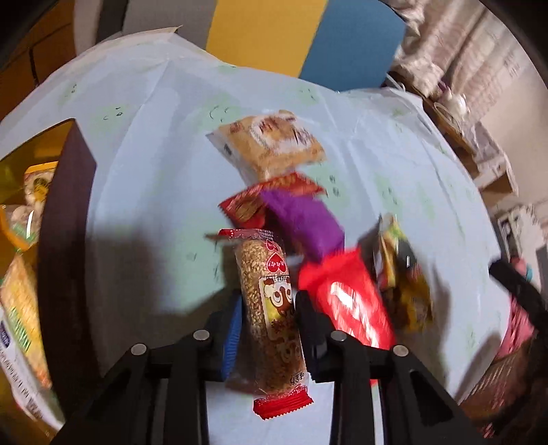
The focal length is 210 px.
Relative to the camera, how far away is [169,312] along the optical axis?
11.2 cm

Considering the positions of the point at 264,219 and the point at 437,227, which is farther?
the point at 437,227

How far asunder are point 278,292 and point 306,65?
87.3 cm

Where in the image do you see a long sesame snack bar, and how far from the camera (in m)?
(271,308), 0.100 m

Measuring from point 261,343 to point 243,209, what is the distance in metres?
0.086

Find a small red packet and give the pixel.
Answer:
(253, 202)

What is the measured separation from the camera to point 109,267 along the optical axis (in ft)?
0.357

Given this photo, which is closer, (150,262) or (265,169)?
(150,262)

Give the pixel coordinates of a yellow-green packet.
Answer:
[404, 277]

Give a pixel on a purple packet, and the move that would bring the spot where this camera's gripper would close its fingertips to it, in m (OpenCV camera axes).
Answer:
(305, 223), offset (0.021, -0.044, -0.011)

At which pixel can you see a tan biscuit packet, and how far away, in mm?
[271,144], 162 mm

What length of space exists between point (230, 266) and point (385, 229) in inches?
5.21

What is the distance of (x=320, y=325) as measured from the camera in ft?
0.278

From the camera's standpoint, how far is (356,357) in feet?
0.207

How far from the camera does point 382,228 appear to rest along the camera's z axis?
0.552 feet

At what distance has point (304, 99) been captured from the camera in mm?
247

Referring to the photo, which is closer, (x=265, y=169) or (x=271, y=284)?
(x=271, y=284)

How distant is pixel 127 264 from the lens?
114 millimetres

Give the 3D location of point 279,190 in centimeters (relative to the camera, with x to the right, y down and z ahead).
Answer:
(0.6, -3.0, 12.7)

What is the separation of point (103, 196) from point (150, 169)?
0.045 meters

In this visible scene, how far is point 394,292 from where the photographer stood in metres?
0.149

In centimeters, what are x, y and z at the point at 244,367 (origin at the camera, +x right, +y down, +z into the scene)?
(-1.6, 7.8, 11.1)
